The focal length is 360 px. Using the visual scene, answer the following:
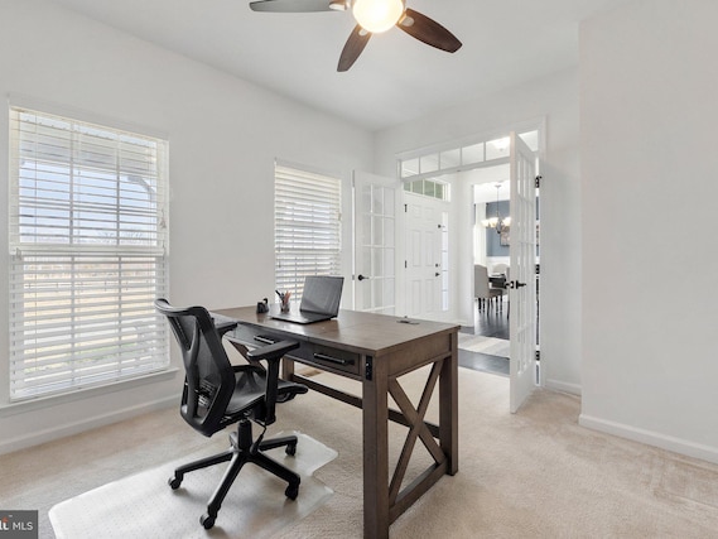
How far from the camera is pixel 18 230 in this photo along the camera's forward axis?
216cm

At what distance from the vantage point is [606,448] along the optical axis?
217 centimetres

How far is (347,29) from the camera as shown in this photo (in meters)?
2.51

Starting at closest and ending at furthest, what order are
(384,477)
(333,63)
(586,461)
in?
1. (384,477)
2. (586,461)
3. (333,63)

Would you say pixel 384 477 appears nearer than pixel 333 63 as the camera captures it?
Yes

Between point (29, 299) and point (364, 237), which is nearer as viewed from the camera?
point (29, 299)

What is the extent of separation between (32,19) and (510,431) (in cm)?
393

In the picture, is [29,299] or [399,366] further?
[29,299]

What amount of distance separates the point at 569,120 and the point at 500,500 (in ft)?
9.46

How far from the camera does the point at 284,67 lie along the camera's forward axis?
118 inches

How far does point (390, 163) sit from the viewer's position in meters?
4.41

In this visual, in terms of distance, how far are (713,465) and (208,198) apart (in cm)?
367

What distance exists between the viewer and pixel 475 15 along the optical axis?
240 cm

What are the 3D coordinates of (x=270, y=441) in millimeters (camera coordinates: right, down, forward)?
(-478, 927, 1960)

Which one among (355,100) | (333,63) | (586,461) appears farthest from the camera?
(355,100)

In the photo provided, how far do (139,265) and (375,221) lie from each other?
7.79 feet

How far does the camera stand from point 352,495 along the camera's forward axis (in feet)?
5.67

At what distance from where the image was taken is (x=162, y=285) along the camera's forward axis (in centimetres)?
273

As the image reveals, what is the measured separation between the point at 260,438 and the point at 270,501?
276mm

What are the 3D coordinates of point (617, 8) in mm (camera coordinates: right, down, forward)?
(1642, -1659, 2328)

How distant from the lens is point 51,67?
2238 millimetres

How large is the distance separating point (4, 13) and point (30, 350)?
1984 millimetres

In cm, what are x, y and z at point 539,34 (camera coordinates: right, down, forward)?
(129, -168, 262)
